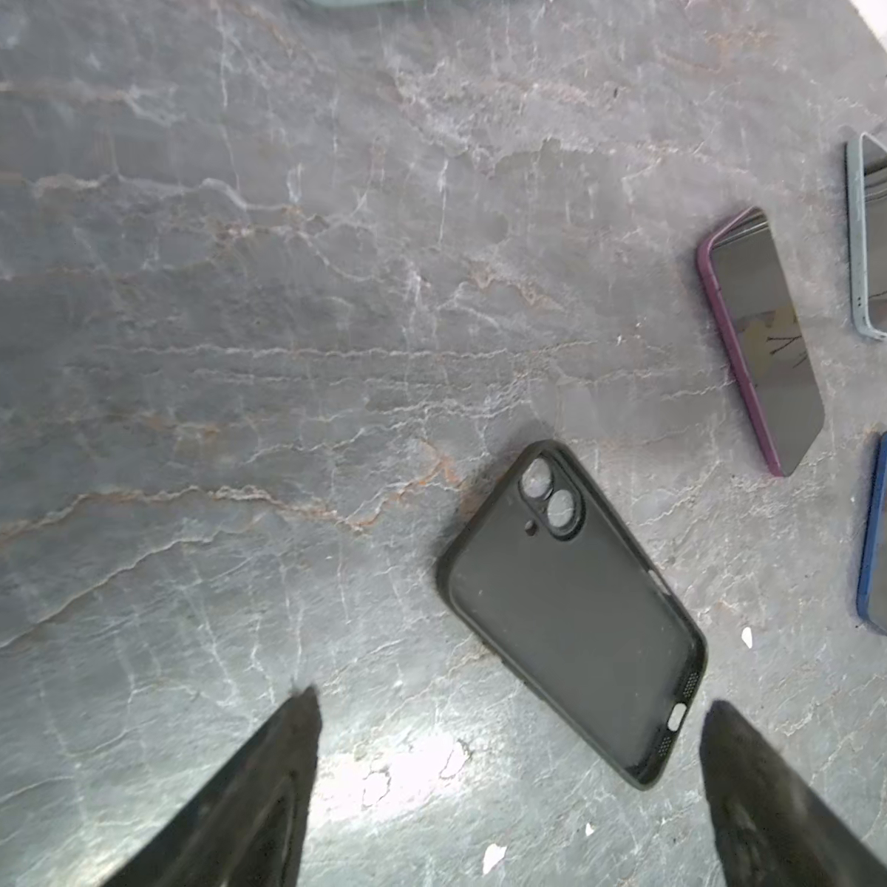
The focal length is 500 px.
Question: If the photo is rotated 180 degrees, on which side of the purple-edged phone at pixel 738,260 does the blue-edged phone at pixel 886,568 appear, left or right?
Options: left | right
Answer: left

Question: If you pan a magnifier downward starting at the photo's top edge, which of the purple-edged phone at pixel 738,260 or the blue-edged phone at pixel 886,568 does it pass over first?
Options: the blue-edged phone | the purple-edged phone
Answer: the purple-edged phone

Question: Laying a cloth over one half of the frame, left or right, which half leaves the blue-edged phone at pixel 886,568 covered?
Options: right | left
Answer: right

